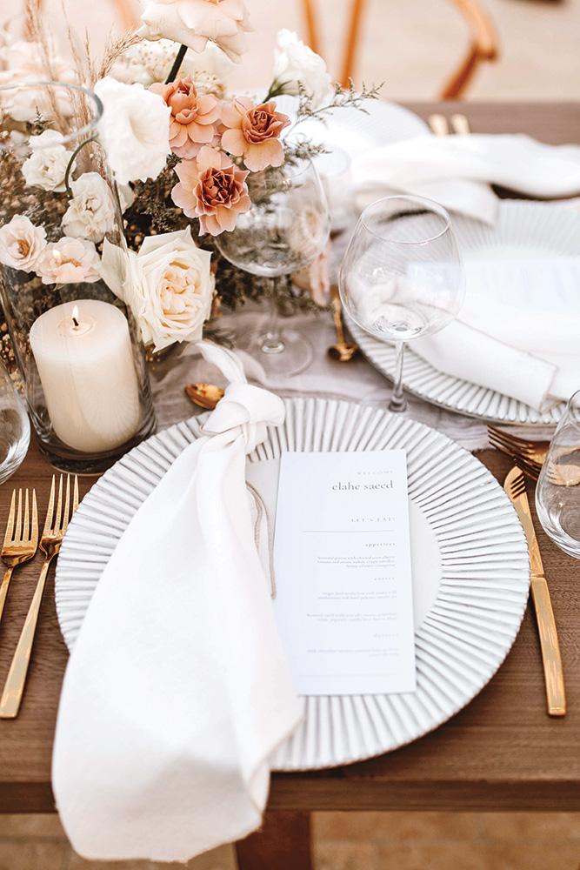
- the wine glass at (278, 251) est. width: 8.1cm
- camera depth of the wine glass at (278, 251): 94.3cm
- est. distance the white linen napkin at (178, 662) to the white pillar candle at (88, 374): 23.4cm
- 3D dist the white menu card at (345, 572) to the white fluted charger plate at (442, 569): 6.7cm
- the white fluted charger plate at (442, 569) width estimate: 31.0cm
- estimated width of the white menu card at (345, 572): 9.3cm
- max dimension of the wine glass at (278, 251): 17.5cm
